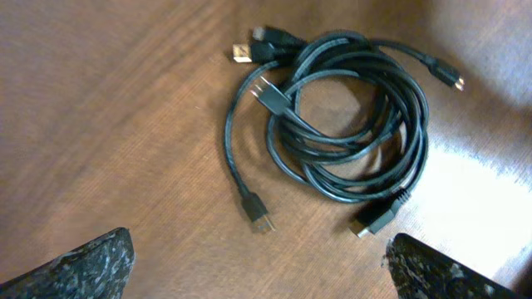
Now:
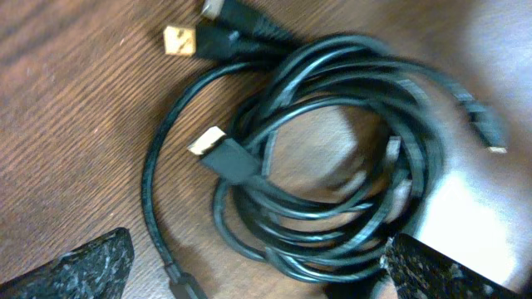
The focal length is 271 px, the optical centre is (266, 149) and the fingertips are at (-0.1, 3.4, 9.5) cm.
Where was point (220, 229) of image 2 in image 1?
[272, 153]
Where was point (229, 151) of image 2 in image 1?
[272, 91]
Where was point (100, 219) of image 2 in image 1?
[198, 159]
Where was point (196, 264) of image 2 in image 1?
[259, 190]
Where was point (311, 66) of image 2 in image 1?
[316, 53]
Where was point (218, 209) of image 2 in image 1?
[269, 136]
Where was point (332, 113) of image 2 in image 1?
[340, 88]
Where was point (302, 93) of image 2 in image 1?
[315, 69]
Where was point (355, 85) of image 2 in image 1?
[348, 62]
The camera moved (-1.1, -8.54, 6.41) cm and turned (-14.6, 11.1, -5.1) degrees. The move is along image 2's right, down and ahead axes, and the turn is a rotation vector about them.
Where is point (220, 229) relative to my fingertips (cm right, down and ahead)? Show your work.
Match in image 1: (272, 153)
Lens distortion: small
Corrected for the turn = (272, 153) rotated by (14.6, -11.1, 5.1) degrees = (221, 80)
Parallax in y = 80 - 229 = -149 px
Pixels from centre = 80 - 149 = -69 px
Depth = (focal length * move down - pixels from centre * move ahead) / parallax = (271 * (-8.54) - (-69) * 6.41) / (-149) = (-2314.34 - (-442.29)) / (-149) = -1872.05 / (-149) = 12.6 cm
Right of the camera = (x - centre x) * depth / focal length = (220 - 266) * 12.6 / 271 = -2.1 cm
Down from the camera = (y - centre y) * depth / focal length = (229 - 149) * 12.6 / 271 = 3.7 cm
Offset = (right, down, depth) - fingertips = (-2.1, 3.7, 12.6) - (-0.1, 3.4, 9.5) = (-2.0, 0.3, 3.1) cm
Between the fingers? no
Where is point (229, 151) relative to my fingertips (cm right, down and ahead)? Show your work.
Match in image 1: (272, 91)
Lens distortion: small
Corrected for the turn = (272, 91) rotated by (14.6, -11.1, 5.1) degrees = (226, 10)
Parallax in y = 10 - 151 = -141 px
Pixels from centre = 10 - 149 = -139 px
Depth = (focal length * move down - pixels from centre * move ahead) / parallax = (271 * (-8.54) - (-139) * 6.41) / (-141) = (-2314.34 - (-890.99)) / (-141) = -1423.35 / (-141) = 10.1 cm
Right of the camera = (x - centre x) * depth / focal length = (229 - 266) * 10.1 / 271 = -1.4 cm
Down from the camera = (y - centre y) * depth / focal length = (151 - 149) * 10.1 / 271 = 0.1 cm
Offset = (right, down, depth) - fingertips = (-1.4, 0.1, 10.1) - (-0.1, 3.4, 9.5) = (-1.3, -3.3, 0.6) cm
Between the fingers? no
